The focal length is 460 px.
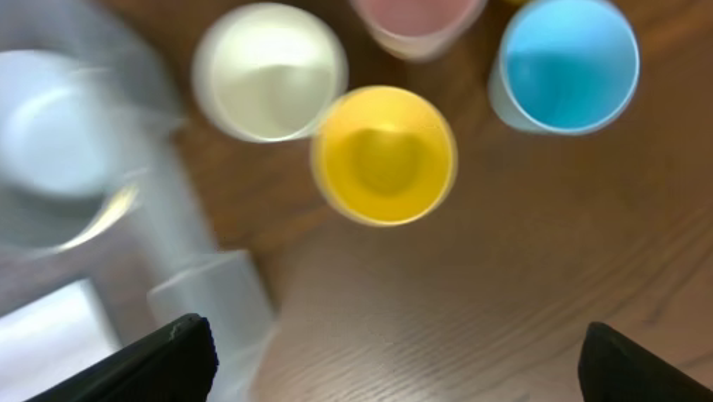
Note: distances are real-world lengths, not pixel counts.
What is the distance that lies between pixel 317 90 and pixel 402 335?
18.7cm

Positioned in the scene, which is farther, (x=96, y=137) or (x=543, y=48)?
(x=96, y=137)

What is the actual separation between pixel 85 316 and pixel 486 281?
0.30 meters

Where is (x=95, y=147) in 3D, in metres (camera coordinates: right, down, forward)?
(-0.181, -0.037, 0.329)

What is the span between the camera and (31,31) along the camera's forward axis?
0.958 feet

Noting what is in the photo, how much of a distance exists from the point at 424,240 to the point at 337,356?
4.19 inches

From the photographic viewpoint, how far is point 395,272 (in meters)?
0.33

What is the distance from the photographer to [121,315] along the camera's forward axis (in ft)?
1.15

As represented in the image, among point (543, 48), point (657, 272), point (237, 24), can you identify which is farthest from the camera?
point (657, 272)

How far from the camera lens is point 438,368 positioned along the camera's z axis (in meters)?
0.33

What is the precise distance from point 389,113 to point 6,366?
1.105 ft

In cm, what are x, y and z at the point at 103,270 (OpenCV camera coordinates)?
(-18.4, 5.0, 34.9)

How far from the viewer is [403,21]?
12.68 inches

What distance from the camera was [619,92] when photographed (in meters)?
0.24

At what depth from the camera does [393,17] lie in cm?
32.3

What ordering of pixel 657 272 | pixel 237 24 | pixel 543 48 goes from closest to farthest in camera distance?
pixel 237 24 < pixel 543 48 < pixel 657 272

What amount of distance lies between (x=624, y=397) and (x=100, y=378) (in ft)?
0.27

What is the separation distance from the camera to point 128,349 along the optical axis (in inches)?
3.28

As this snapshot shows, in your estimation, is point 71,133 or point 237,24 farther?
point 71,133

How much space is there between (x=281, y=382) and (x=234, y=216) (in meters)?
0.13

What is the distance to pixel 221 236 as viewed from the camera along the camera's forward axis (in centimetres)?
34.2

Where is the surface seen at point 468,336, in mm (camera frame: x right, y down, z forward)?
(83, 99, 332)

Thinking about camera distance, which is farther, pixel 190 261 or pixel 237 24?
pixel 190 261
